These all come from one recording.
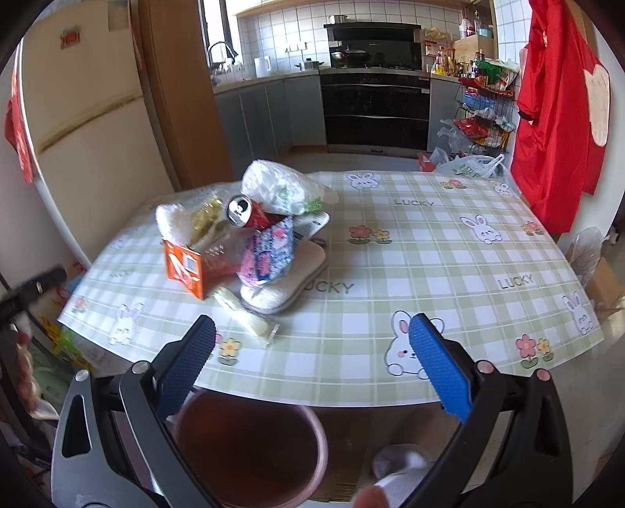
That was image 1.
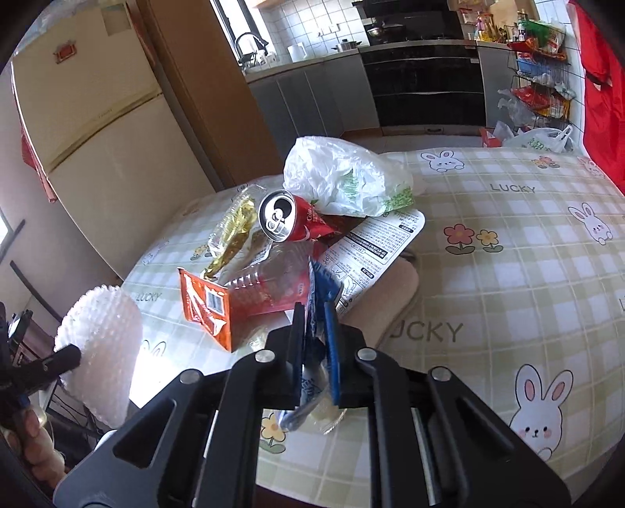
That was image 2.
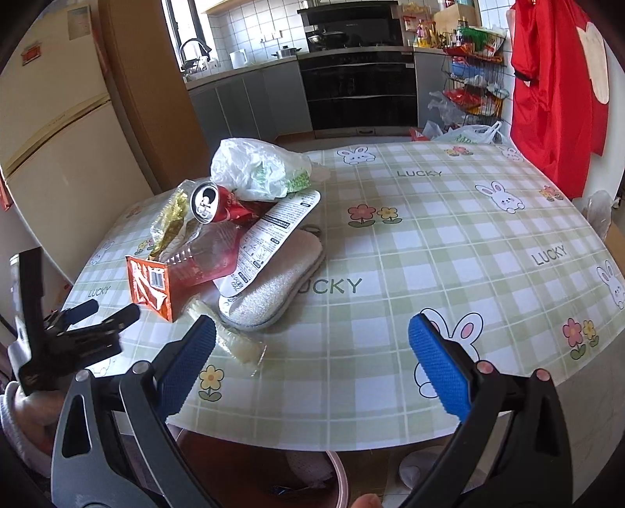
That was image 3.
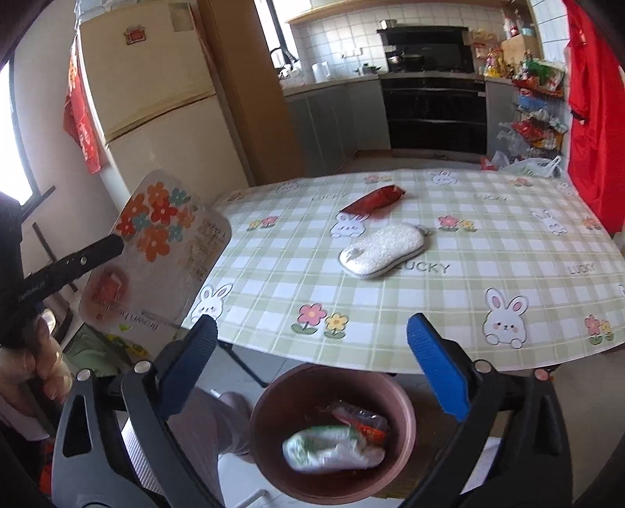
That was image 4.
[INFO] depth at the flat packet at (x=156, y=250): 19 cm
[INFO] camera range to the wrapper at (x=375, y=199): 49 cm
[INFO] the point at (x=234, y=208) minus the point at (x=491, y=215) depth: 31 cm
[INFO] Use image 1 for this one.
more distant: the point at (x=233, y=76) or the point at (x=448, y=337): the point at (x=233, y=76)
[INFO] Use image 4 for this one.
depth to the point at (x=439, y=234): 40 cm
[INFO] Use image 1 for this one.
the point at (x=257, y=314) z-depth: 32 cm
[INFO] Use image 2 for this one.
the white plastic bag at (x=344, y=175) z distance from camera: 22 cm
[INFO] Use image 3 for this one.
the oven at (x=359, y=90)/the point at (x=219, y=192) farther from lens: the oven at (x=359, y=90)
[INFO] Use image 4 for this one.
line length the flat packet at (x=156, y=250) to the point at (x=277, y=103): 104 cm
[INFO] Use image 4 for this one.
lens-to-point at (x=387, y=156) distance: 203 cm
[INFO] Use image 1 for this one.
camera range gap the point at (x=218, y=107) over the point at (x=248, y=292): 72 cm
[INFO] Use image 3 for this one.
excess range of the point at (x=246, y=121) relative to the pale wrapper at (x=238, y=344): 124 cm
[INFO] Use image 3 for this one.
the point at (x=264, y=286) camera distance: 26 cm
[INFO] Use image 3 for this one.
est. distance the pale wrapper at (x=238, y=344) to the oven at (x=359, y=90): 198 cm
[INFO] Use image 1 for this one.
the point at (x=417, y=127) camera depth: 169 cm
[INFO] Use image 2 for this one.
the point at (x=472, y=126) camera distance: 139 cm
